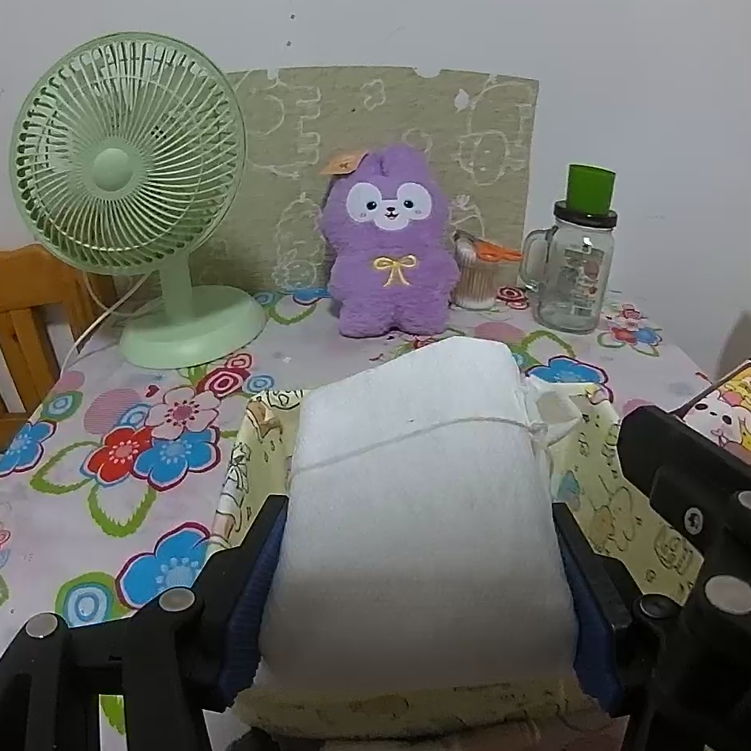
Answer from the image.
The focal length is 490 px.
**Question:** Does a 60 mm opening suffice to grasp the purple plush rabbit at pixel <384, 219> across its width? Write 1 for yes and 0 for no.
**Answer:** 0

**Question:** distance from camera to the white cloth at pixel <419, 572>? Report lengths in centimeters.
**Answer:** 8.8 cm from the camera.

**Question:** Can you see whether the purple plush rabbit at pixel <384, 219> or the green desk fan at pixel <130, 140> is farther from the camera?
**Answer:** That would be the purple plush rabbit.

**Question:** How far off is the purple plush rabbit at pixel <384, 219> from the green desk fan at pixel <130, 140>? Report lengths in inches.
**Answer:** That's roughly 10.6 in.

